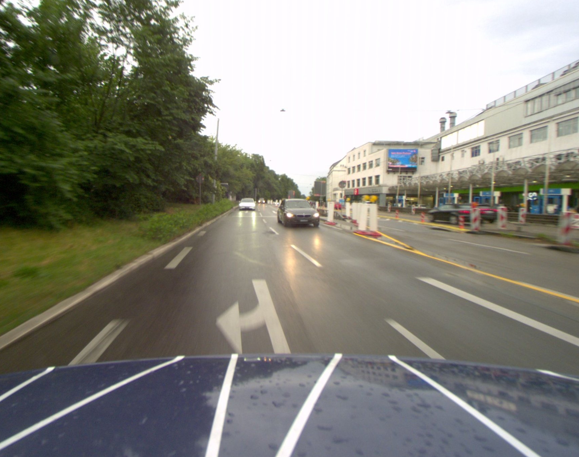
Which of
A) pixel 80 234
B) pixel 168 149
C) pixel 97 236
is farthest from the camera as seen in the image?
pixel 168 149

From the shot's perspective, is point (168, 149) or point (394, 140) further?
point (394, 140)

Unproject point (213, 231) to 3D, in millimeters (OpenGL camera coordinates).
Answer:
(-3818, -128, -14533)

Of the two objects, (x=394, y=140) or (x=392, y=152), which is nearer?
(x=392, y=152)

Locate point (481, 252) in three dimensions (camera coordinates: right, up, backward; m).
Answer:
(5.41, -0.62, -10.22)

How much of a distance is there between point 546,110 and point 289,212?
142 ft

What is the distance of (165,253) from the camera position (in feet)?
28.2

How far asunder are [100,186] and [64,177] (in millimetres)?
2890

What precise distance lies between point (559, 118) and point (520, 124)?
227 inches

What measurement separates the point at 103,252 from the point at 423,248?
924 cm

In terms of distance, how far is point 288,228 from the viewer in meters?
15.1

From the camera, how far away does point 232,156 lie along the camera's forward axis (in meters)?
55.1

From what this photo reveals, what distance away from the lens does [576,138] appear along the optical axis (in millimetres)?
39272

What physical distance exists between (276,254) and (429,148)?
2806 inches

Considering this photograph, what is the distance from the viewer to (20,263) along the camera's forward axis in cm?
522

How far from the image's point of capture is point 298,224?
1713cm

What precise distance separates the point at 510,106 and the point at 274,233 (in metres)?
51.0

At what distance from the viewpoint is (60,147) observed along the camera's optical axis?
6.99 m

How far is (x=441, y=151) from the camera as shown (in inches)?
2763

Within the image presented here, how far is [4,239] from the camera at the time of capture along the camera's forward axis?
6661 mm

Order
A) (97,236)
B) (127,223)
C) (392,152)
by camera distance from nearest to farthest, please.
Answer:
(97,236)
(127,223)
(392,152)

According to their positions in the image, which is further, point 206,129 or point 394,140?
point 394,140

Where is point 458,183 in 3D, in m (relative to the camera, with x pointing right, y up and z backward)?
(25.17, 7.30, -52.45)
